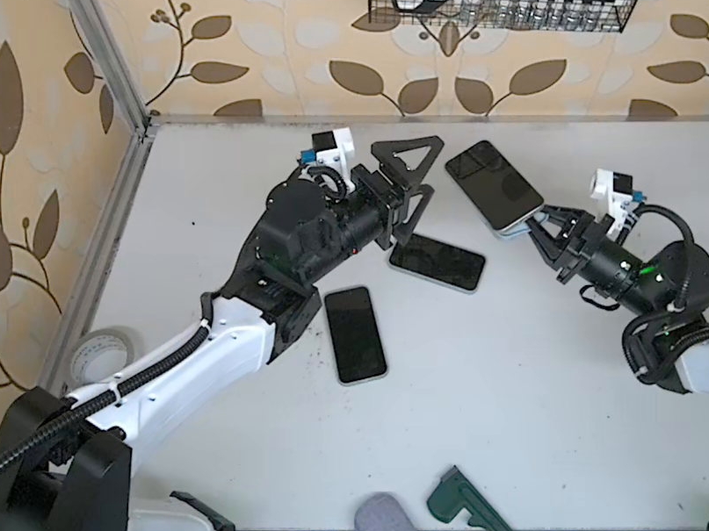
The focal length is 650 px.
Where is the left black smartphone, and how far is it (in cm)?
(358, 342), 93.1 cm
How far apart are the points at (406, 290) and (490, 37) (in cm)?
46.1
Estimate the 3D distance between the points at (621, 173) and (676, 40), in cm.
45.1
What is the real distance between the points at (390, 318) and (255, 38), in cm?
53.5
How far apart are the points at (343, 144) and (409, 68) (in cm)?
47.4
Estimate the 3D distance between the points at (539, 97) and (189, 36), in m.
0.64
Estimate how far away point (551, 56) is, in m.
1.16
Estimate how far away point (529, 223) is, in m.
0.77
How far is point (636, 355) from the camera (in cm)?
71.4
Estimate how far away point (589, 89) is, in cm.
120.7
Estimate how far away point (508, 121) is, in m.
1.24
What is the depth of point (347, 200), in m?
0.69
